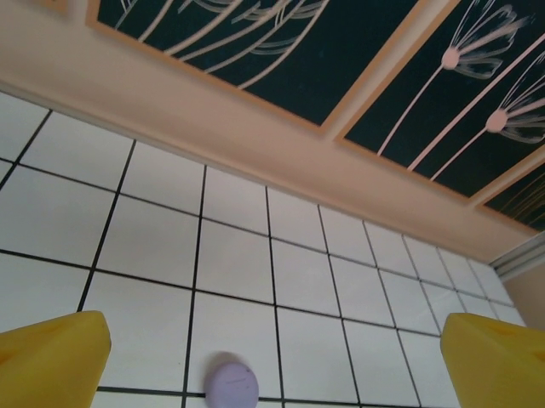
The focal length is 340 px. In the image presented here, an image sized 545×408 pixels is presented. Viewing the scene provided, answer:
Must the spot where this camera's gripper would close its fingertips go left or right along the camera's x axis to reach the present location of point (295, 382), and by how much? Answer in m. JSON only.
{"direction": "right", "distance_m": 0.025}

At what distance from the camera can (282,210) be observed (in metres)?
0.51

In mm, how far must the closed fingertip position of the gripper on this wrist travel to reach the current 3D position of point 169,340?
254

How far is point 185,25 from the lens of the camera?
0.38 m

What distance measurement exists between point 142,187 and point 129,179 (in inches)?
0.71

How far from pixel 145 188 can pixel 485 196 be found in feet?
1.99

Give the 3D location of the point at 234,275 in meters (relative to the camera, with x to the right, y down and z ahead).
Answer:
(-0.042, 0.082, 0.394)

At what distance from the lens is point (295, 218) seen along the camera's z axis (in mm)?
516

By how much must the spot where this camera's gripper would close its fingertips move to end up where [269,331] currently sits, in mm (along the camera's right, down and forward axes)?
(-3, 105, 276)

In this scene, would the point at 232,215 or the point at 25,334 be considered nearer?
the point at 25,334

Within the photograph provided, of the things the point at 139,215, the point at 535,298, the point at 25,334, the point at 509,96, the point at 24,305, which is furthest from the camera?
the point at 535,298

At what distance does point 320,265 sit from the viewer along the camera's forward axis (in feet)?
1.57

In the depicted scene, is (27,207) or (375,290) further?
(375,290)

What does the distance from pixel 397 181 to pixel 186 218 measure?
375mm

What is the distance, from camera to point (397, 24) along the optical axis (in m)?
0.40

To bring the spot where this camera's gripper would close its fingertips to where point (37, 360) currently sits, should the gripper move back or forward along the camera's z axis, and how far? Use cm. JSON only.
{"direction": "back", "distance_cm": 2.6}

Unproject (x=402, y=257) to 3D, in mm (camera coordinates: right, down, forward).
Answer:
(235, 93, 601)

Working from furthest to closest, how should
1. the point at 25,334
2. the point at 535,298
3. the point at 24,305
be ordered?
the point at 535,298
the point at 24,305
the point at 25,334

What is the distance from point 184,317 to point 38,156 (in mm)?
234

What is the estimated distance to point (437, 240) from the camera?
27.80 inches

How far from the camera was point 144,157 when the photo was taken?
437 mm

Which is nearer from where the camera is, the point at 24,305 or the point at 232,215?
the point at 24,305

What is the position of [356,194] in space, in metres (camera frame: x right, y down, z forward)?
(0.154, -0.021, 0.605)

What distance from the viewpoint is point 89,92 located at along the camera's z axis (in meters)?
0.43

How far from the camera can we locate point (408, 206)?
64.1cm

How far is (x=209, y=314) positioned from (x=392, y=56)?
38.0 cm

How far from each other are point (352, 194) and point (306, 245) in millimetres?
168
